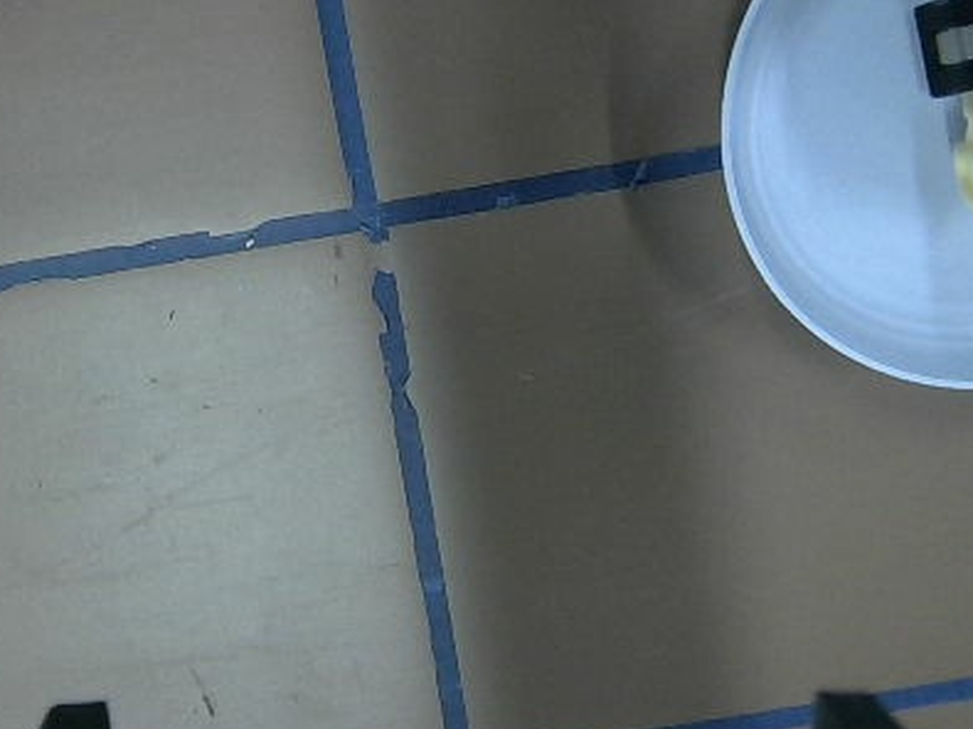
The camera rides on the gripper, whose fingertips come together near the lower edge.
**Question:** Looking at the image, is the plate @ (929, 291) situated on the gripper's left or right?
[a] right
[b] left
**Answer:** a

**Question:** By how much should the gripper move forward to bring its tips level with the plate @ (929, 291)?
[a] 28.8cm
[b] 48.9cm
[c] 10.0cm
[d] 17.0cm
**Answer:** a

**Question:** in gripper-cam coordinates, is the plate @ (929, 291) an up move or a down move?
[a] down
[b] up
**Answer:** b

